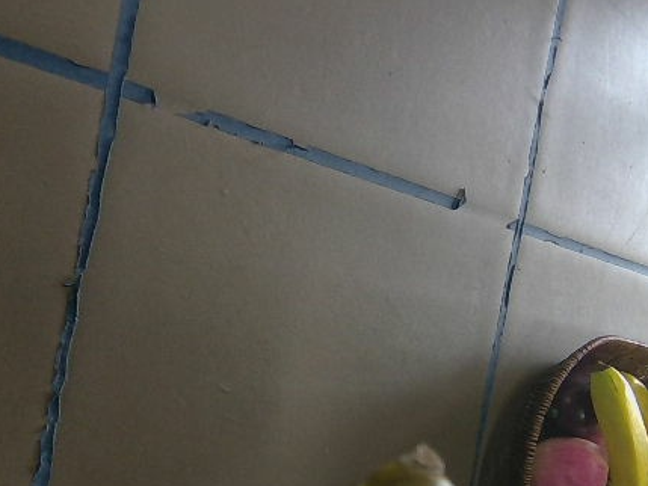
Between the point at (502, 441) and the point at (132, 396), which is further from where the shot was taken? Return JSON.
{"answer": "point at (502, 441)"}
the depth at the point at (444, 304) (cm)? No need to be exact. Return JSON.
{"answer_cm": 58}
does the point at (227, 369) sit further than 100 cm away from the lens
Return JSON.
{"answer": false}
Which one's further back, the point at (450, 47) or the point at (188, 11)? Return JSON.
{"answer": "point at (450, 47)"}
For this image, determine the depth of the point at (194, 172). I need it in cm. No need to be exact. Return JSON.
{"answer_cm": 43}
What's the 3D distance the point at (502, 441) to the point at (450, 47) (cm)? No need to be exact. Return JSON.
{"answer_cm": 36}
